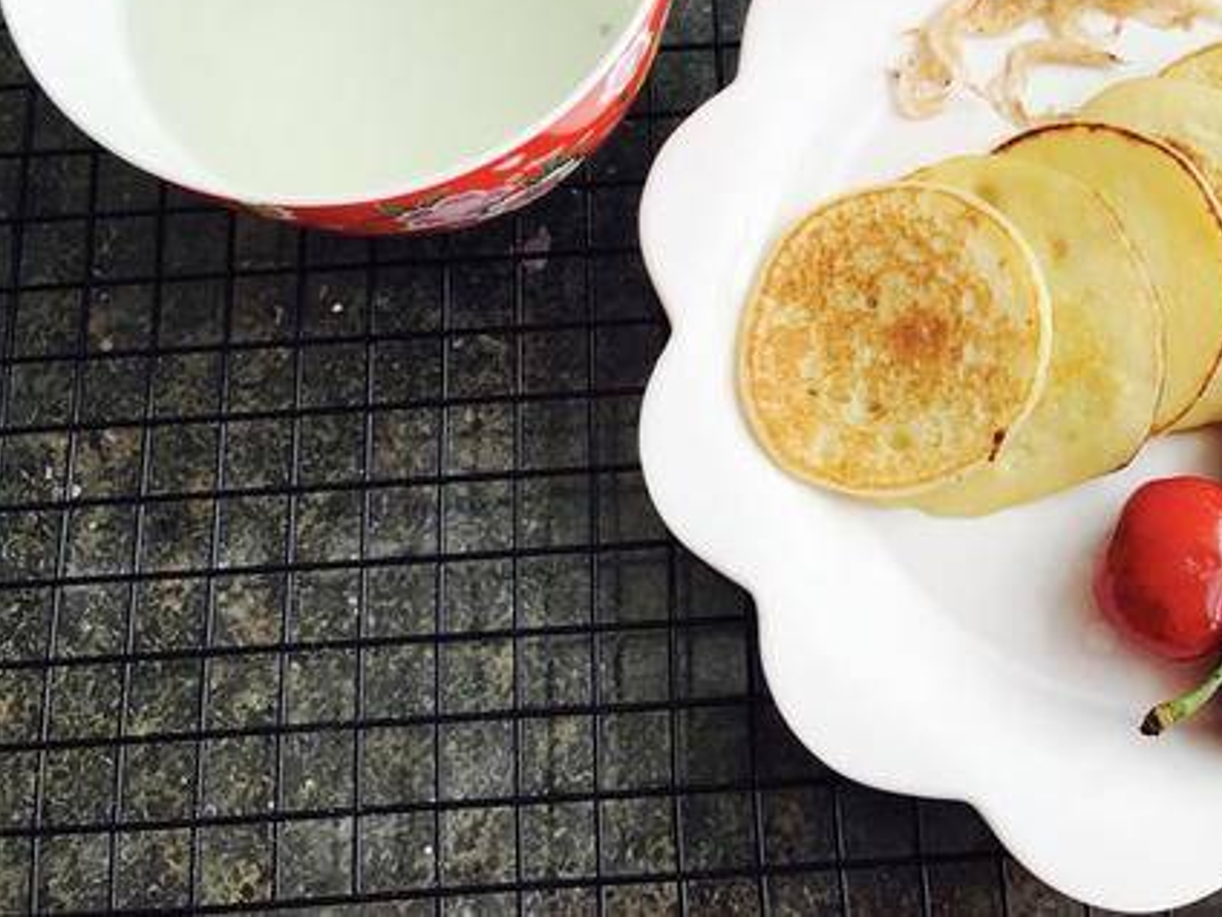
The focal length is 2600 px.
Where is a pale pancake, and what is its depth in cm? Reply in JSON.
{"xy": [1082, 344], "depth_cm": 42.2}
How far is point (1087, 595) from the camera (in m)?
0.431
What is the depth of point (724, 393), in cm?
43.0
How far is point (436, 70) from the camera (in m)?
0.421
